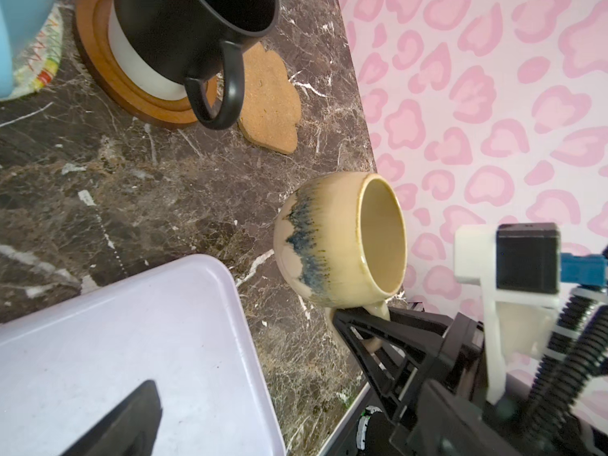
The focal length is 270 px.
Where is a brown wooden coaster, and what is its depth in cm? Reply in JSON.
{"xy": [271, 112], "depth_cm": 32.2}
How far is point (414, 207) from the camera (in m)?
0.576
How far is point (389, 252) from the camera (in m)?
0.236
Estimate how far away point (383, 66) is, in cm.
55.1
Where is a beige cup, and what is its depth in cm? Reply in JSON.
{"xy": [339, 239], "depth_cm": 17.5}
